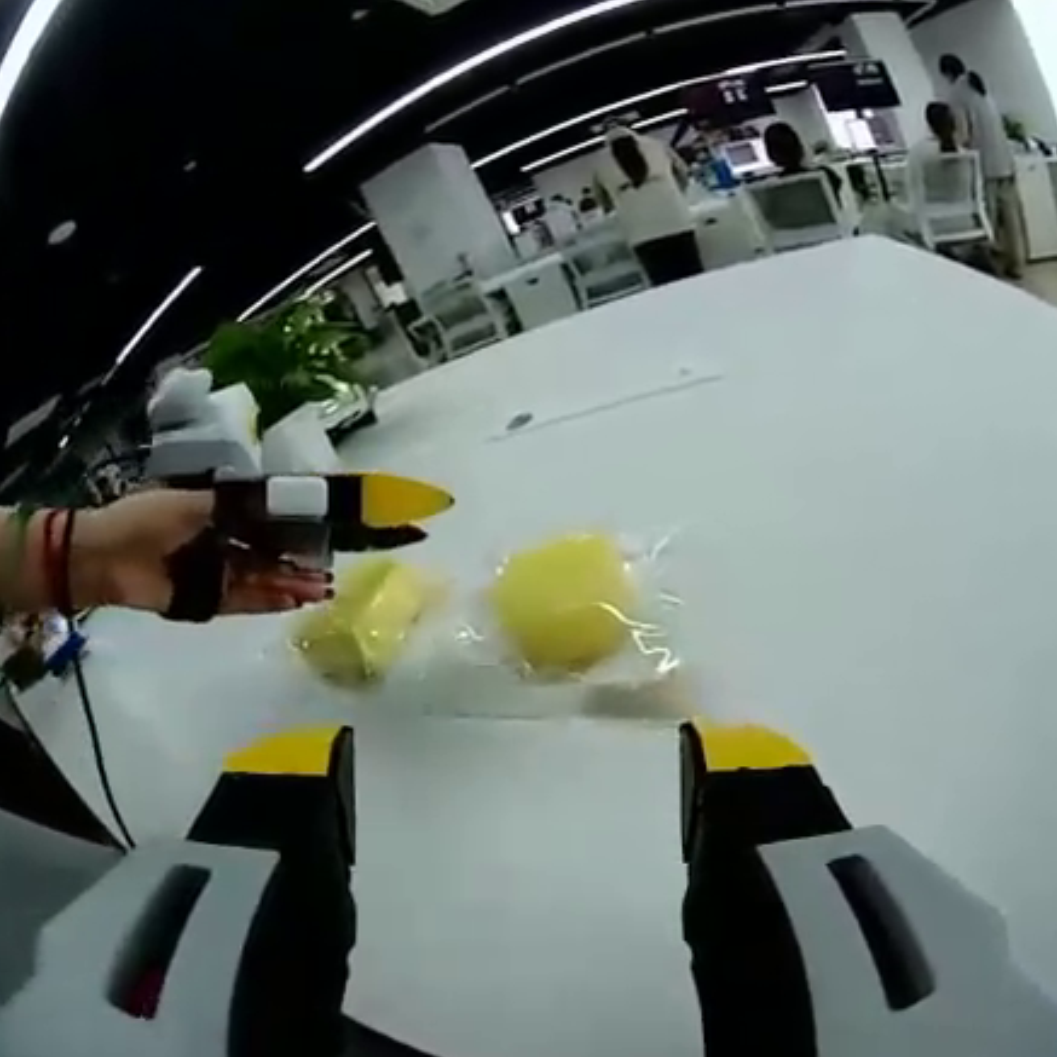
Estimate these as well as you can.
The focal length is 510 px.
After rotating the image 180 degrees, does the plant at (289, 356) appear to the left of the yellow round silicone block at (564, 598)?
no
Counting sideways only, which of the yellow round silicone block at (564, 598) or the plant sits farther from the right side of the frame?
the plant
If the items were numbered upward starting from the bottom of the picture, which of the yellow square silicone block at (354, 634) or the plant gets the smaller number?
the yellow square silicone block
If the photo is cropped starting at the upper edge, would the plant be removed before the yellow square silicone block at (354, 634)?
yes
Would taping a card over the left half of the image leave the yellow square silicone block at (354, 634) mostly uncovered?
no
